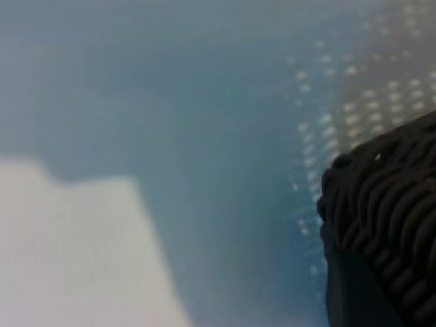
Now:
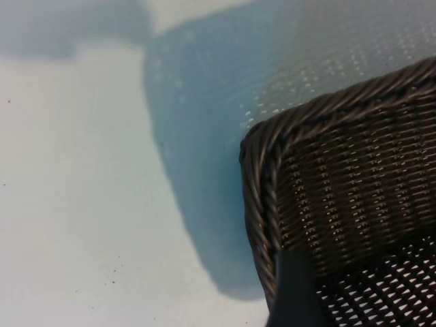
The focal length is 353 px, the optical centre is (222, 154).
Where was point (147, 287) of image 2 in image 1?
out of view
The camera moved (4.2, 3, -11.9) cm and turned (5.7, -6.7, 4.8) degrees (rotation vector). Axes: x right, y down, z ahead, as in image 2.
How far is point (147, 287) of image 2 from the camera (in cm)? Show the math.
Match in image 1: out of view, so can't triangulate
Depth by eye: about 20.4 cm
